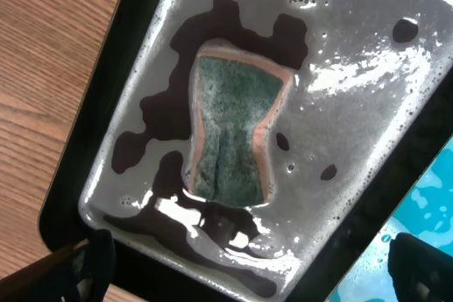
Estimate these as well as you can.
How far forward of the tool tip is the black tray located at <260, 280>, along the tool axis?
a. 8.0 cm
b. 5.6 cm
a
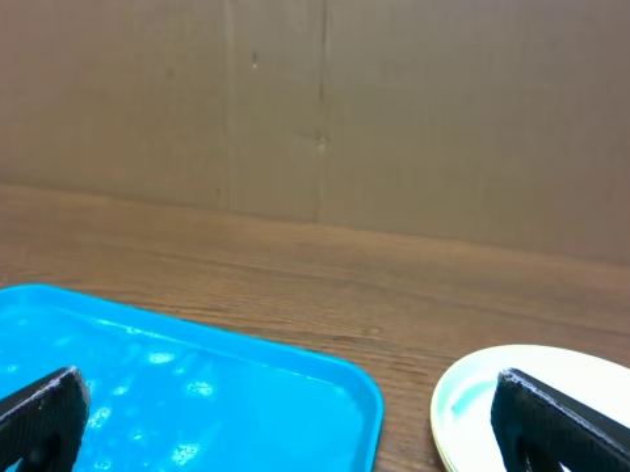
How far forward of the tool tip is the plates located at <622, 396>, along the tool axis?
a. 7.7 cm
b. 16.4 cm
b
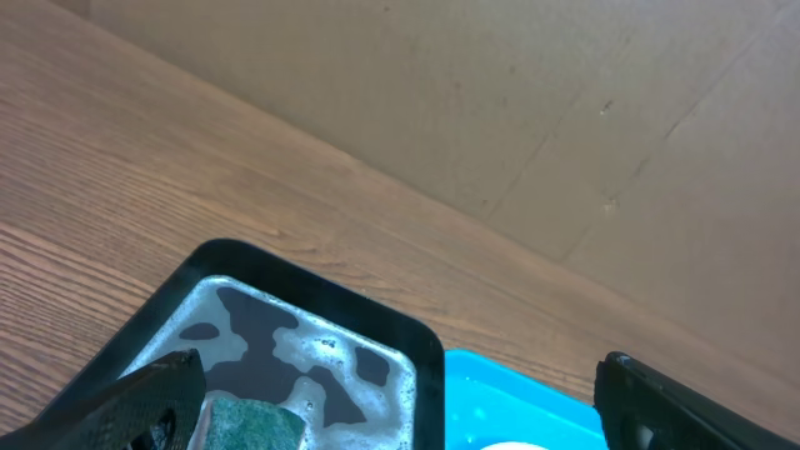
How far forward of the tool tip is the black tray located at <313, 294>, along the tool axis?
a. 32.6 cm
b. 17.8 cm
b
